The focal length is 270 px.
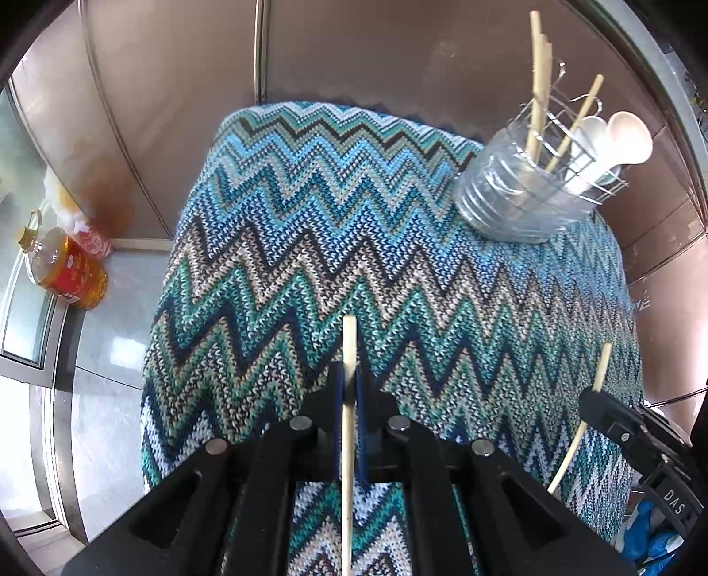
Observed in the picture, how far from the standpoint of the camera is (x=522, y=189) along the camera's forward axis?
16.3cm

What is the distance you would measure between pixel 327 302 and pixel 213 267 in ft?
0.26

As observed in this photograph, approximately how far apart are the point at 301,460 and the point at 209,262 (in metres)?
0.14

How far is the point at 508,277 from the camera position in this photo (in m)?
0.21

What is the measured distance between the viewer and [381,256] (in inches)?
7.74

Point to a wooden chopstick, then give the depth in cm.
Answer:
[350,341], 12.5 cm

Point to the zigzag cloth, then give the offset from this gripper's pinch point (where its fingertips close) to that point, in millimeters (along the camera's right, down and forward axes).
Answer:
(310, 231), offset (-29, -84, 62)

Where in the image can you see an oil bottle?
[67,270]

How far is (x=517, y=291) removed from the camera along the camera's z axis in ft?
0.69

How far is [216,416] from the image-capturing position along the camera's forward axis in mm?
139

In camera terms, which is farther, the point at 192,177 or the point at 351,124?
the point at 192,177

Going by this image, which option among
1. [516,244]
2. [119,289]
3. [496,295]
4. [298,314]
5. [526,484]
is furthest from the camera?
[119,289]

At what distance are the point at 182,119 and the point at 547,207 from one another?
0.44 meters

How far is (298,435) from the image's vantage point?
0.245 feet

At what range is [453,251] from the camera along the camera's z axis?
8.37 inches

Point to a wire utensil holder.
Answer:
[531, 195]

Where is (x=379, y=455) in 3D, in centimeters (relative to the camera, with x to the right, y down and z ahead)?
(0.9, 4.7, 7.1)

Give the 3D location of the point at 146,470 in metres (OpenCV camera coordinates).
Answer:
(-0.133, 0.112, 0.112)

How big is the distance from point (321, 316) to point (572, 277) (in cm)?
28.5

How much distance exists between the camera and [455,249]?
0.21 meters

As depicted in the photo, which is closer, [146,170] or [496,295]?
[496,295]
